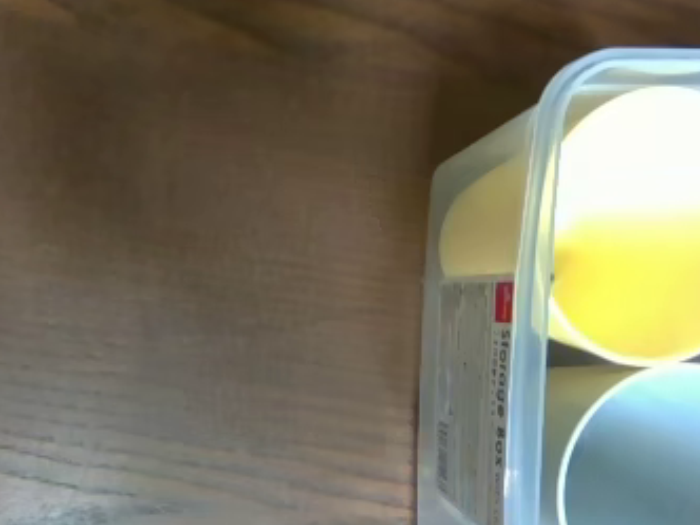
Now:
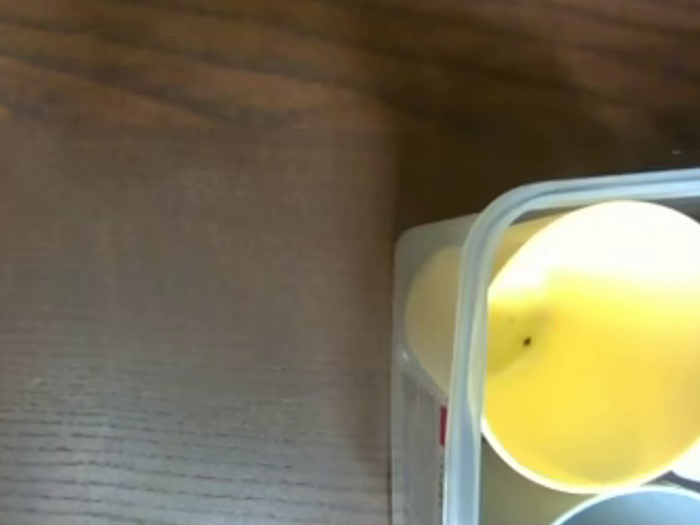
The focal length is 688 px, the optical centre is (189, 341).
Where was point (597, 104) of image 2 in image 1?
hidden
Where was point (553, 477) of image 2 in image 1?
[611, 350]
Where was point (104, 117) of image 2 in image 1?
[166, 32]
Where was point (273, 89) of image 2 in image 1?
[326, 23]
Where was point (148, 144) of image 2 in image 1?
[206, 62]
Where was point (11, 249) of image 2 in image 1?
[64, 150]
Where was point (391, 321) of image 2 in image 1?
[423, 252]
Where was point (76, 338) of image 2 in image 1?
[120, 244]
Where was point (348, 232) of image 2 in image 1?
[388, 164]
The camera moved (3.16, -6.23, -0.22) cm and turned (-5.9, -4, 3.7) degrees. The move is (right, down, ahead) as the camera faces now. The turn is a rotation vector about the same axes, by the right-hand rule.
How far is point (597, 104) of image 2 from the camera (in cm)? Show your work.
Same point in image 1: hidden, so can't triangulate
Estimated depth ≈ 25.3 cm
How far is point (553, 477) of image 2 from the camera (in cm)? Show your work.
Same point in image 1: (611, 350)
Lens distortion: small
Corrected for the turn = (611, 350) rotated by (5.9, 4, -3.7) degrees = (680, 247)
Disparity in y = 247 - 477 = -230 px
Pixels from centre = 247 - 341 = -94 px
Depth = (focal length · move down - pixels from centre · move ahead) / disparity = (688 · (-6.23) - (-94) · (-0.22)) / (-230) = (-4286.24 - 20.68) / (-230) = -4306.92 / (-230) = 18.7 cm
